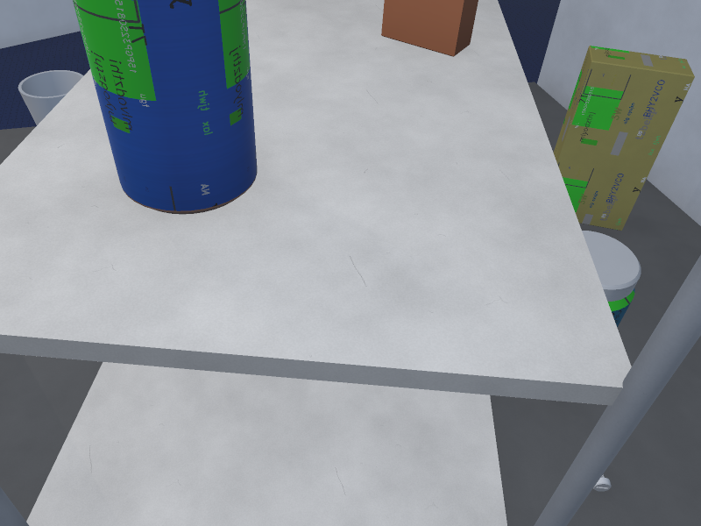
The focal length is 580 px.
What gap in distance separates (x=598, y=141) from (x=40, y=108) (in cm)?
55.2

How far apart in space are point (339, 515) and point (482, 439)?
11.2 centimetres

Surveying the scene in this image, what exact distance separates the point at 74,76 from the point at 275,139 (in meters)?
0.42

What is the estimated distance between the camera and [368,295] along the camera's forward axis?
0.24 m

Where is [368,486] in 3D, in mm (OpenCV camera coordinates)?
(12, 143, 370)

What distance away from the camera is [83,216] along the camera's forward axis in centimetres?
26.4

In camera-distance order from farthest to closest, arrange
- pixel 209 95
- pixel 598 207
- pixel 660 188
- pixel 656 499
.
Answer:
pixel 660 188 > pixel 598 207 > pixel 656 499 > pixel 209 95

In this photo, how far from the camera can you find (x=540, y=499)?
0.38 meters

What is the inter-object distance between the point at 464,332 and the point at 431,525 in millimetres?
186

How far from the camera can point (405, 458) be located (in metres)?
0.39

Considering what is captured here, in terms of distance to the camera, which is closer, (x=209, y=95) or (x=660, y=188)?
(x=209, y=95)

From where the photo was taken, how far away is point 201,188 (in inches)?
10.12

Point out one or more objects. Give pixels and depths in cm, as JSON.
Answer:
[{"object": "box", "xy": [617, 130], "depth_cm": 53.3}]

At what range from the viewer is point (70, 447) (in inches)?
14.93

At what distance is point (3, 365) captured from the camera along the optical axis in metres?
0.44

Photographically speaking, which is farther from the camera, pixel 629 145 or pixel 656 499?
pixel 629 145

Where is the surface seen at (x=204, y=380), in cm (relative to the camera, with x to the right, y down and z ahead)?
(-10.7, 8.6, 42.4)

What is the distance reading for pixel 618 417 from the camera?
0.703 feet
